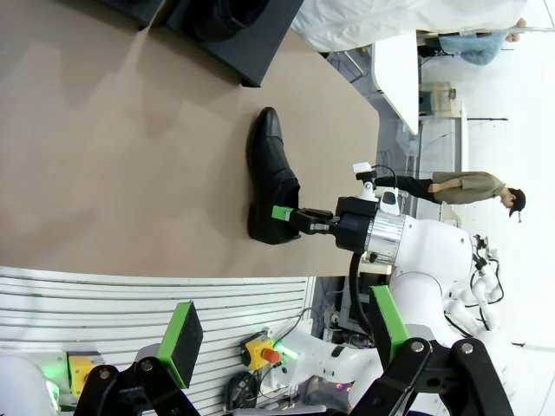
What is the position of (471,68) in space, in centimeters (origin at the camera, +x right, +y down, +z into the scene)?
(249.4, -187.6, 322.5)

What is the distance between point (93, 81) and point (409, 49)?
5.016ft

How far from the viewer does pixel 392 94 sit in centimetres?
118.3

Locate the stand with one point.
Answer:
(242, 35)

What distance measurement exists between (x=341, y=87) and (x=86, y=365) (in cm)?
94.5

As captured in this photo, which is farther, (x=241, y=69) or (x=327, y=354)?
(x=327, y=354)

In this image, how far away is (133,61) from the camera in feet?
1.362

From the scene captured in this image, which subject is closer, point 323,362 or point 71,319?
point 71,319

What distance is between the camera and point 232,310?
811 millimetres

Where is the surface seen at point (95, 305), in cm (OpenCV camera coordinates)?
(-35.6, 18.0, 52.8)

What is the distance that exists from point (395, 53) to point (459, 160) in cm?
252.9

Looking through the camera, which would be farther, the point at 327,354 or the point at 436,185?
the point at 436,185

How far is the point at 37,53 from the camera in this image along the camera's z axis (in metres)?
0.297

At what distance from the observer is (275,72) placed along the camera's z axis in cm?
65.6

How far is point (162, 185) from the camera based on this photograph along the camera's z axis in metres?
0.484

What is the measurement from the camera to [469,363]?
81 millimetres

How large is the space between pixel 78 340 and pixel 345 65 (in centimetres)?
262.5

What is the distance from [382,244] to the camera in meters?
0.476
